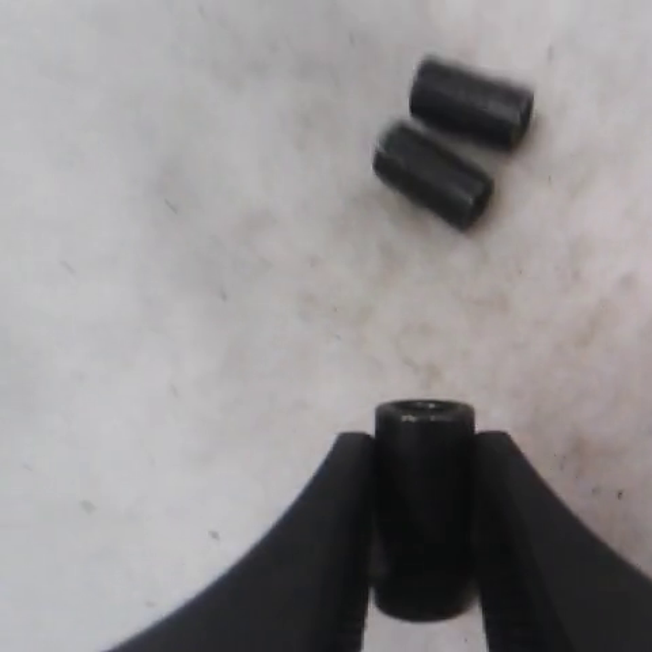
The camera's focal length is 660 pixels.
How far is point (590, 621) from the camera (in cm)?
6.4
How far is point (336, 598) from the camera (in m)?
0.07
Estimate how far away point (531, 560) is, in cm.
7.7
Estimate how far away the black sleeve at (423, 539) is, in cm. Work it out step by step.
Actual span: about 3.5 cm
Opposite edges: (423, 400), (423, 621)
Span in the image = 621 - 400 = 221 px
Distance from the camera = focal length * actual span / span in the image = 660 * 3.5 / 221 = 10.5 cm
